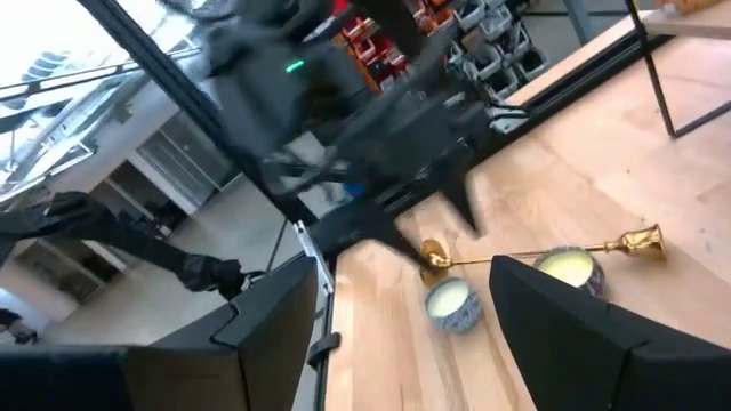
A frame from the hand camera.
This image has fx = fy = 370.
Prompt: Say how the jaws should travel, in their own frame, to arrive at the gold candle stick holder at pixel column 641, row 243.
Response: right 23.7 centimetres, then down 9.0 centimetres, then forward 20.3 centimetres

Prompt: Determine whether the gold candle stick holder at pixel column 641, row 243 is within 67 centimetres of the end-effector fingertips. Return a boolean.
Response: true

